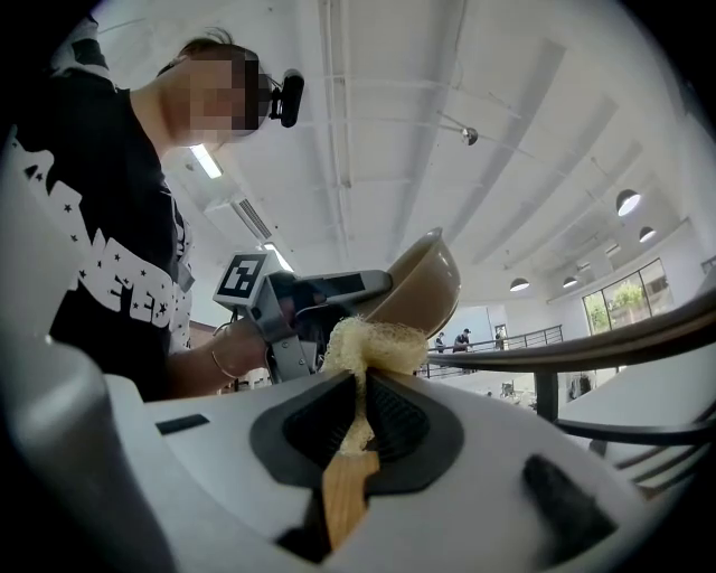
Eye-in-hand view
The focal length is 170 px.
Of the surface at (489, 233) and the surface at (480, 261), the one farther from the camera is the surface at (480, 261).
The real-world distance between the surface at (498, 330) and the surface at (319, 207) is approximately 6.5 m.
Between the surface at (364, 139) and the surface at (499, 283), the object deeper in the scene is the surface at (499, 283).
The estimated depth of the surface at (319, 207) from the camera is 3.0 m.
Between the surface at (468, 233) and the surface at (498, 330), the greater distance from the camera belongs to the surface at (498, 330).
